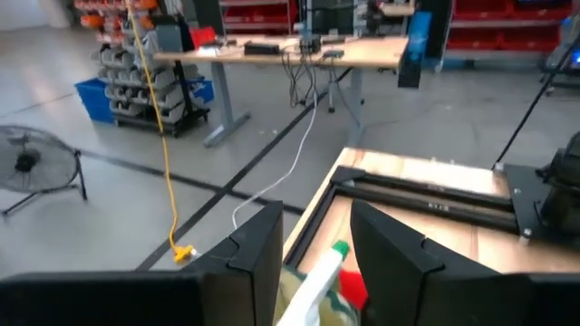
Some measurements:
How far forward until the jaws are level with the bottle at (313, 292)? Roughly 8.4 centimeters ahead of the tips.
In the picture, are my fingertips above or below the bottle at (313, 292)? In the picture, the fingertips are above the bottle at (313, 292).
